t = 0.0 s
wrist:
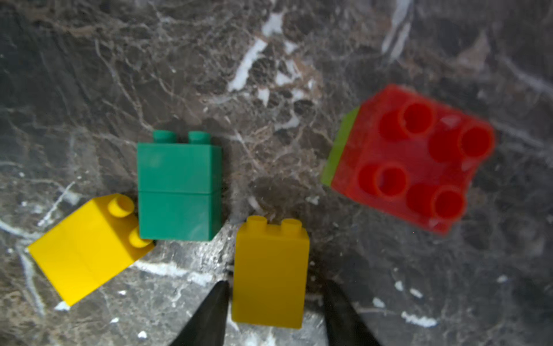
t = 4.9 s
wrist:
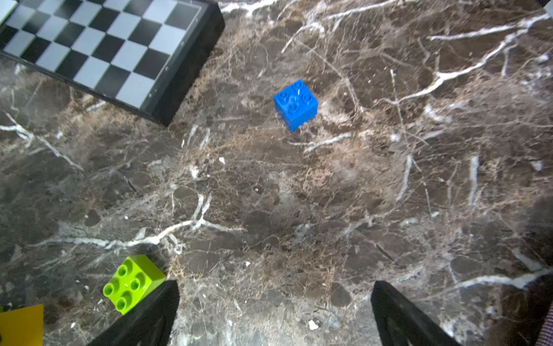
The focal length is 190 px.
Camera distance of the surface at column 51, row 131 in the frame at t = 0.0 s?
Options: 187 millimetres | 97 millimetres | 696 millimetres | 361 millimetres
97 millimetres
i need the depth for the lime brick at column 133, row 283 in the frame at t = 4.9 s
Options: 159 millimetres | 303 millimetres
159 millimetres
